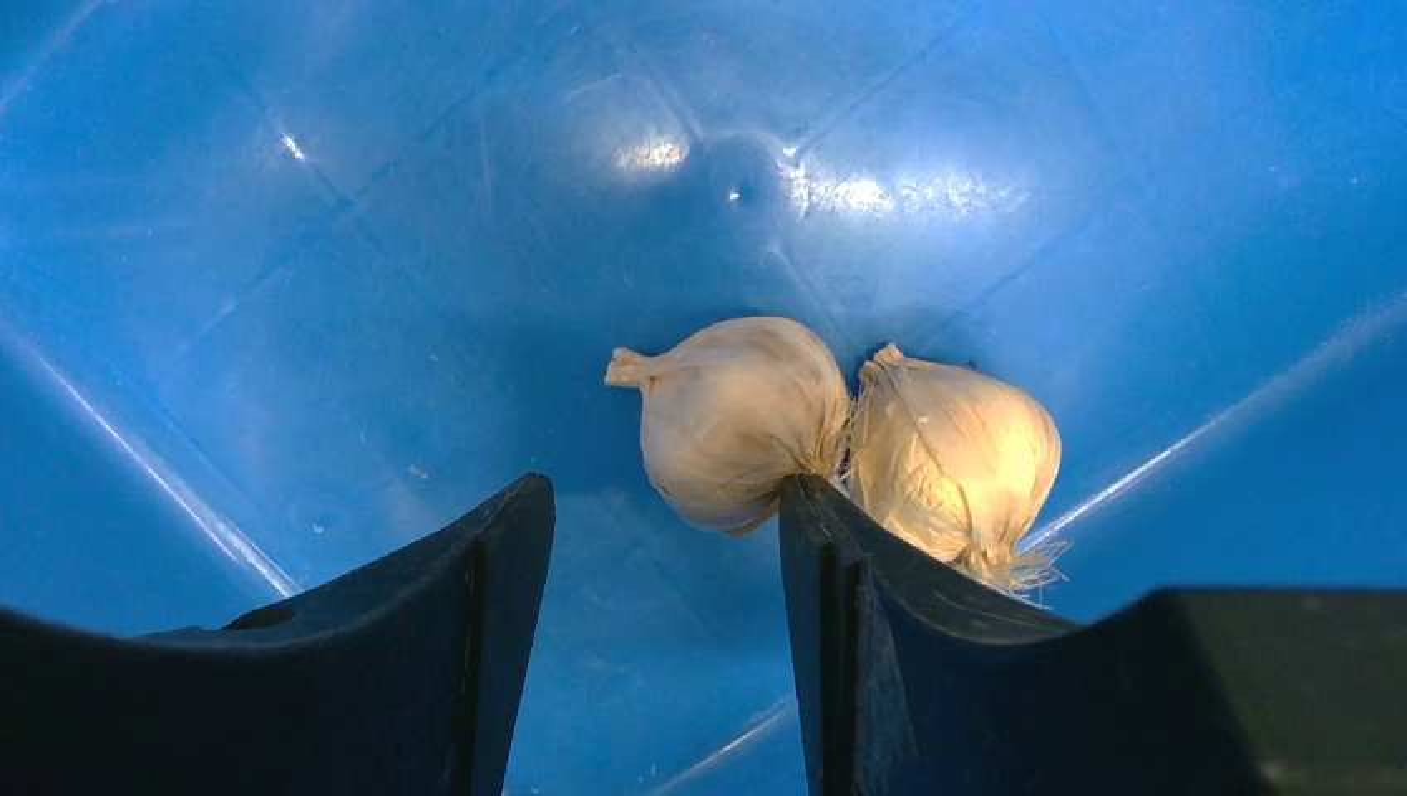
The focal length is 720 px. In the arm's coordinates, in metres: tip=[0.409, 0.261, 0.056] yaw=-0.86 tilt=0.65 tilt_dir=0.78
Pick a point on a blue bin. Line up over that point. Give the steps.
Blue bin: pixel (359, 206)
Spot straight below the gripper: (664, 488)
Error right in the image ~ -0.073 m
Error up in the image ~ 0.058 m
Image right, in the arm's axes = (cos(yaw), sin(yaw)) = (cos(-0.86), sin(-0.86)) = (0.652, -0.758)
Image up, in the arm's axes = (-sin(yaw), cos(yaw)) = (0.758, 0.652)
Move = error right * image right + error up * image up = -0.073 * (0.652, -0.758) + 0.058 * (0.758, 0.652) = (-0.004, 0.093) m
Target = tip + move = (0.409, 0.261) + (-0.004, 0.093) = (0.405, 0.354) m
Distance to move = sqrt((-0.004)**2 + 0.093**2) = 0.093 m
Lined up to begin with (within 0.02 m)? 0.093 >= 0.02, so no
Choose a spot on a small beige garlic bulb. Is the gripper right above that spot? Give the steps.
Small beige garlic bulb: pixel (745, 415)
Spot straight below the gripper: (664, 488)
Error right in the image ~ 0.016 m
Error up in the image ~ 0.017 m
Image right, in the arm's axes = (cos(yaw), sin(yaw)) = (cos(-0.86), sin(-0.86)) = (0.652, -0.758)
Image up, in the arm's axes = (-sin(yaw), cos(yaw)) = (0.758, 0.652)
Move = error right * image right + error up * image up = 0.016 * (0.652, -0.758) + 0.017 * (0.758, 0.652) = (0.023, -0.001) m
Target = tip + move = (0.409, 0.261) + (0.023, -0.001) = (0.432, 0.260) m
Distance to move = sqrt(0.023**2 + (-0.001)**2) = 0.023 m
Lined up (within 0.02 m)? 0.023 >= 0.02, so no
